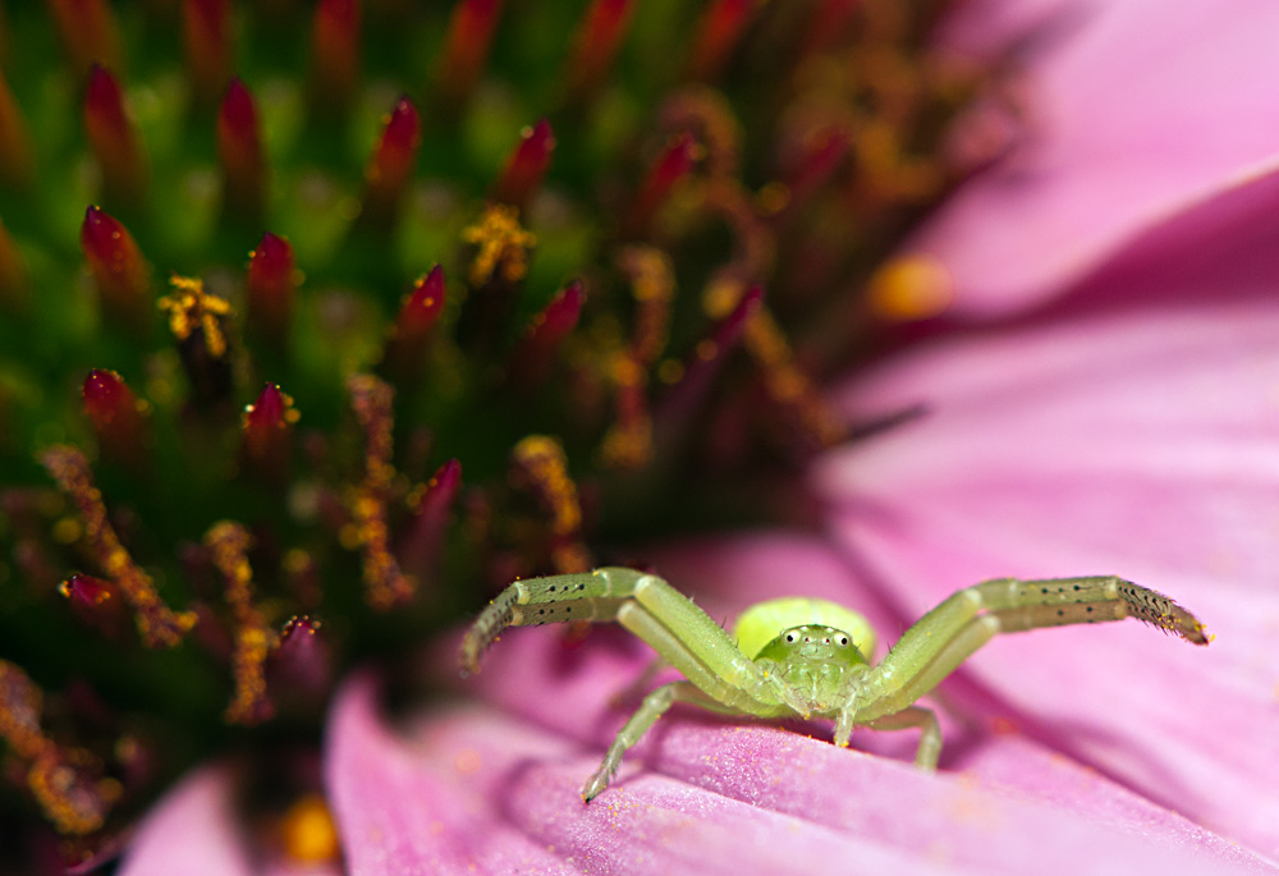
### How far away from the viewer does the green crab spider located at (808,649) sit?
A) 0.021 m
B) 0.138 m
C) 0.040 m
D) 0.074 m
C

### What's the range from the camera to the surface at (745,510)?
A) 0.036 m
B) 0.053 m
B

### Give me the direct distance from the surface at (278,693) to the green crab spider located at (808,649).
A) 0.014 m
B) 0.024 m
A

